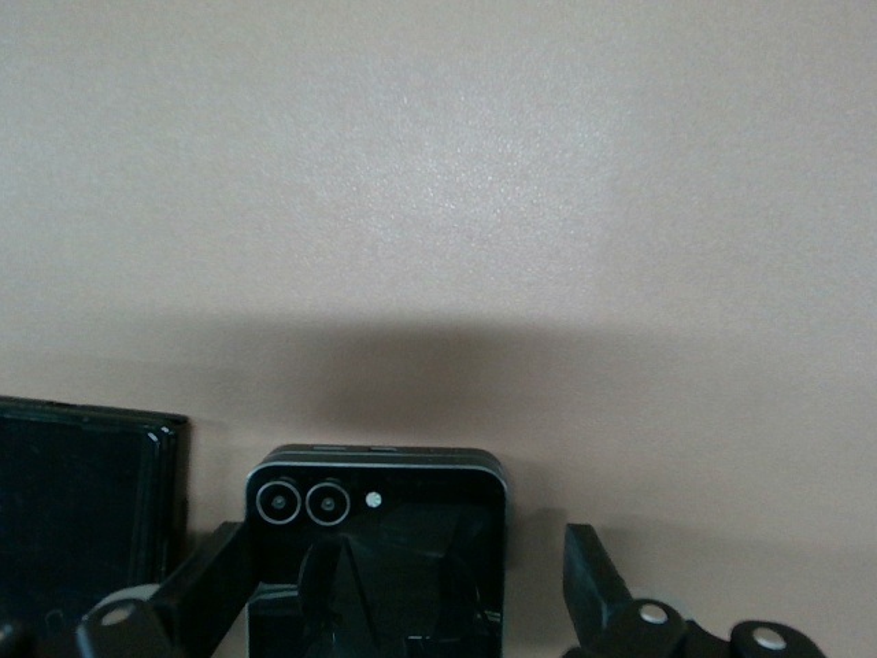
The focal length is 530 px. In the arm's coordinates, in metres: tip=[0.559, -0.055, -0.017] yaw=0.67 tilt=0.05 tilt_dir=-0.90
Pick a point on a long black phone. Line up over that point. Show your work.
Long black phone: pixel (82, 507)
Spot straight below the gripper: (409, 535)
Gap right in the picture ≈ -0.088 m
Gap up in the picture ≈ 0.019 m
Picture right, in the arm's axes = (cos(yaw), sin(yaw)) = (cos(0.67), sin(0.67)) = (0.784, 0.621)
Picture up, in the arm's axes = (-sin(yaw), cos(yaw)) = (-0.621, 0.784)
Move = gap right × picture right + gap up × picture up = -0.088 × (0.784, 0.621) + 0.019 × (-0.621, 0.784) = (-0.081, -0.040) m
New position = tip + move = (0.559, -0.055) + (-0.081, -0.040) = (0.478, -0.095) m
Distance to move = √((-0.081)² + (-0.040)²) = 0.090 m
Lined up before moving (within 0.02 m)? 0.090 ≥ 0.02, so no
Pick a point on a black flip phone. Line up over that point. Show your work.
Black flip phone: pixel (377, 540)
Spot straight below the gripper: (409, 535)
Gap right in the picture ≈ -0.007 m
Gap up in the picture ≈ 0.011 m
Picture right, in the arm's axes = (cos(yaw), sin(yaw)) = (cos(0.67), sin(0.67)) = (0.784, 0.621)
Picture up, in the arm's axes = (-sin(yaw), cos(yaw)) = (-0.621, 0.784)
Move = gap right × picture right + gap up × picture up = -0.007 × (0.784, 0.621) + 0.011 × (-0.621, 0.784) = (-0.012, 0.004) m
New position = tip + move = (0.559, -0.055) + (-0.012, 0.004) = (0.547, -0.051) m
Distance to move = √((-0.012)² + 0.004²) = 0.013 m
Lined up before moving (within 0.02 m)? 0.013 < 0.02, so yes
